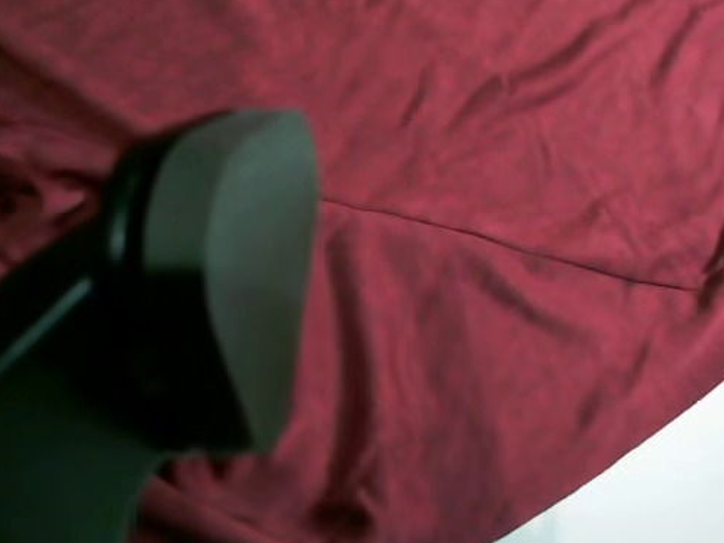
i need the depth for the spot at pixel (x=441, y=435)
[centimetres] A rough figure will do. 27 cm.
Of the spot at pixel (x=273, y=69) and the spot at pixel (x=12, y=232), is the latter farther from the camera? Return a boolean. False
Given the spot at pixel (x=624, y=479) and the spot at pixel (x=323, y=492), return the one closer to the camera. The spot at pixel (x=323, y=492).
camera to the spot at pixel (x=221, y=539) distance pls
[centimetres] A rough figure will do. 23 cm.
